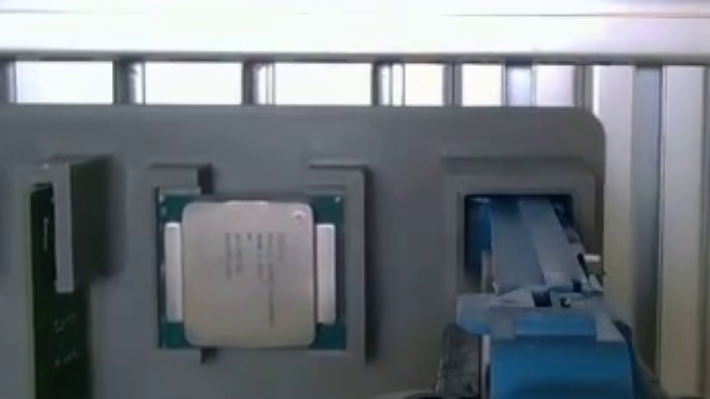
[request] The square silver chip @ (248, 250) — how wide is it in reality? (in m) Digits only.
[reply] 0.037
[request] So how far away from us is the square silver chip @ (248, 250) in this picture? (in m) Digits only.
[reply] 0.231
